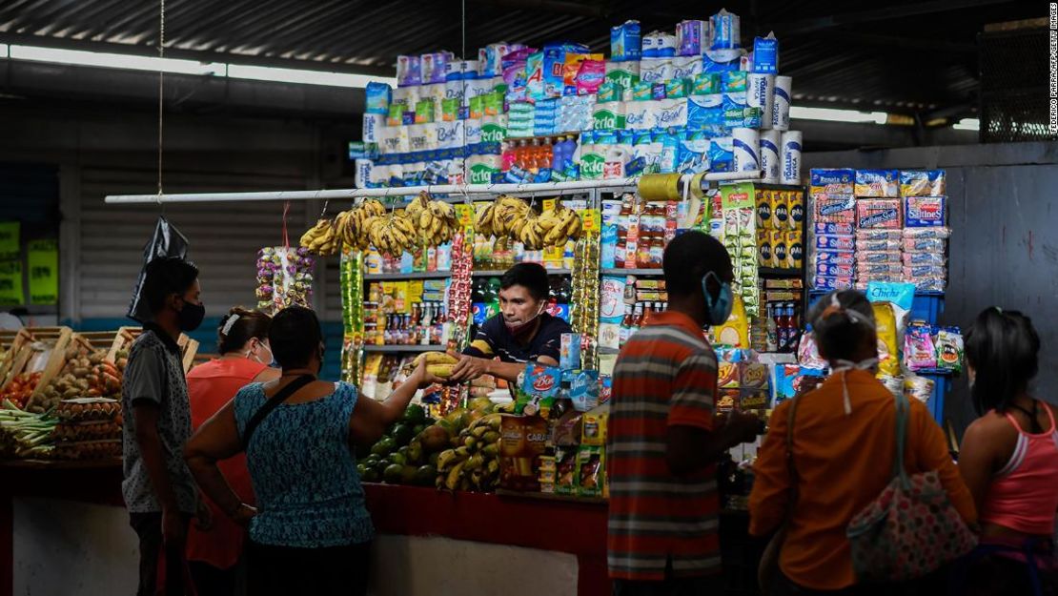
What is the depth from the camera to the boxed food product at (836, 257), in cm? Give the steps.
Edge pixels: (814, 257), (854, 258)
Actual span parallel to the image plane ≈ 27.2 cm
Span in the image = √((854 - 814)² + (258 - 257)²) = 40 px
Focal length ≈ 1250 px
Distance from the camera = focal length · actual span / span in the image = 1250 · 27.2 / 40 = 850.0 cm
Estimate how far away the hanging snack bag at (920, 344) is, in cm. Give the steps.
Edge pixels: (914, 322), (919, 371)
Actual span parallel to the image plane ≈ 30.6 cm
Span in the image = √((919 - 914)² + (371 - 322)²) = 49 px
Distance from the camera = focal length · actual span / span in the image = 1250 · 30.6 / 49 = 780.6 cm
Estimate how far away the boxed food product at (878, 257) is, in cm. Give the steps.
Edge pixels: (856, 256), (901, 256)
Actual span parallel to the image plane ≈ 30.4 cm
Span in the image = 901 - 856 = 45 px
Distance from the camera = focal length · actual span / span in the image = 1250 · 30.4 / 45 = 844.4 cm
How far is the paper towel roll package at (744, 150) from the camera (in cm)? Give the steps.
Edge pixels: (745, 127), (746, 172)
Actual span parallel to the image plane ≈ 27.8 cm
Span in the image = √((746 - 745)² + (172 - 127)²) = 45 px
Distance from the camera = focal length · actual span / span in the image = 1250 · 27.8 / 45 = 772.2 cm
